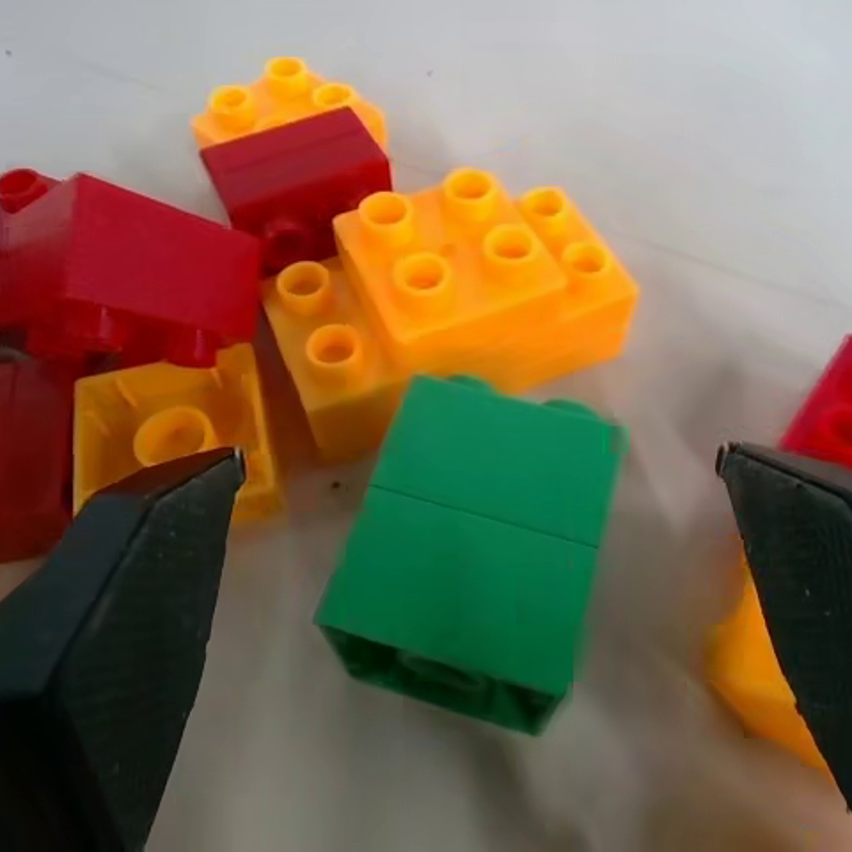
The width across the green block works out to 0.034 m.
